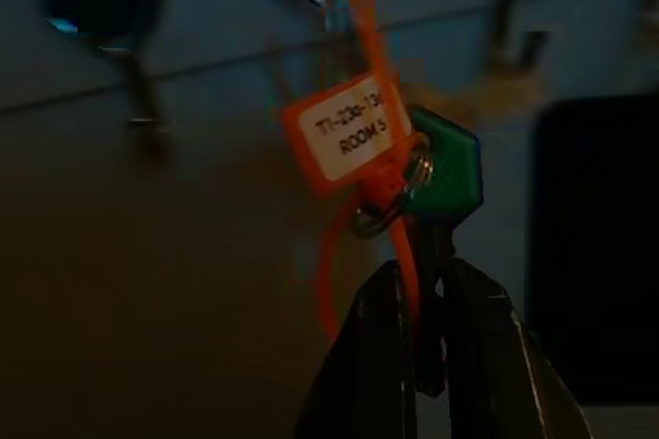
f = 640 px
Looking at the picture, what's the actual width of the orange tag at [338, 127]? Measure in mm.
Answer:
13 mm
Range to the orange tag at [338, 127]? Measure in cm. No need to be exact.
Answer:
10 cm
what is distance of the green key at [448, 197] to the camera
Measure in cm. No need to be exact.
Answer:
10 cm
